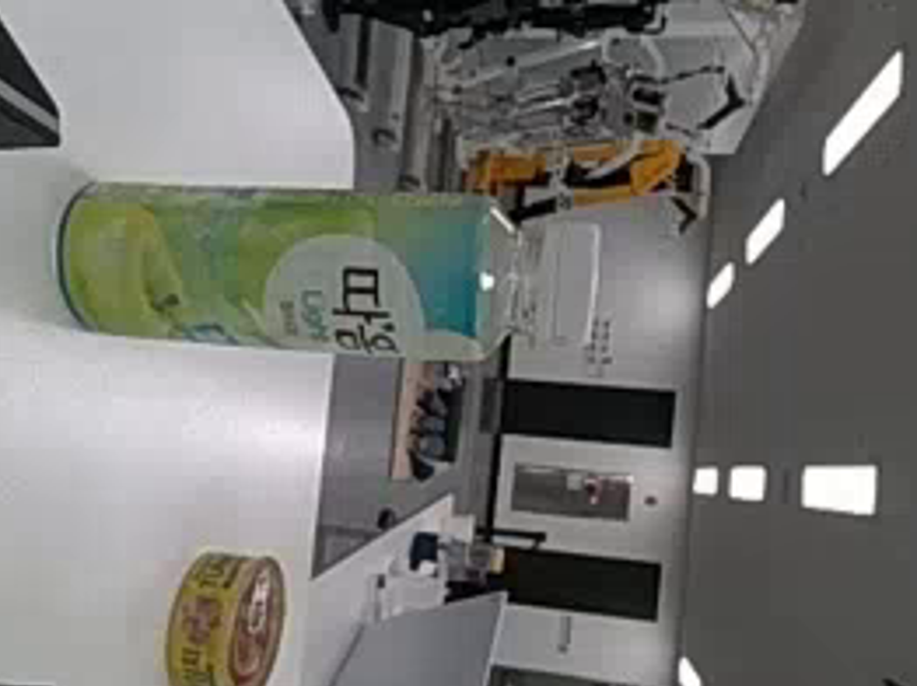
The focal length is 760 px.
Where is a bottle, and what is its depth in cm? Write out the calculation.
Pixel: (292, 271)
Opposite edges: (302, 347), (308, 193)
Size in the image = sqrt((308 - 302)**2 + (347 - 193)**2) = 154 px
Physical size ~ 5.0 cm
Distance from the camera = focal length * physical size / size in the image = 760 * 5.0 / 154 = 24.7 cm
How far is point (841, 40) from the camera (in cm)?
583.3
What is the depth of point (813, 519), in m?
5.370
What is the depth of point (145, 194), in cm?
26.1
